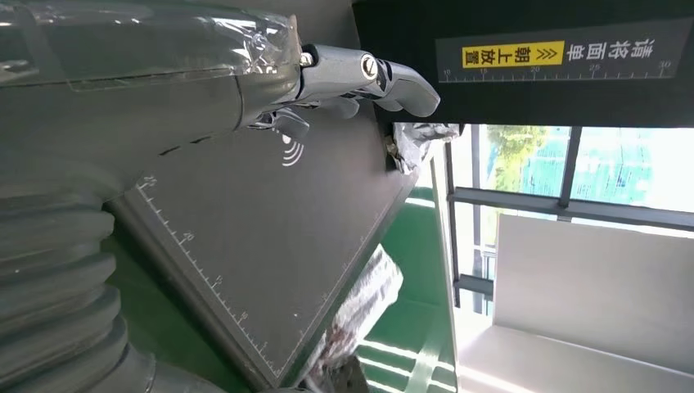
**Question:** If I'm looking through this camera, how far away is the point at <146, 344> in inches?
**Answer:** around 10.6 in

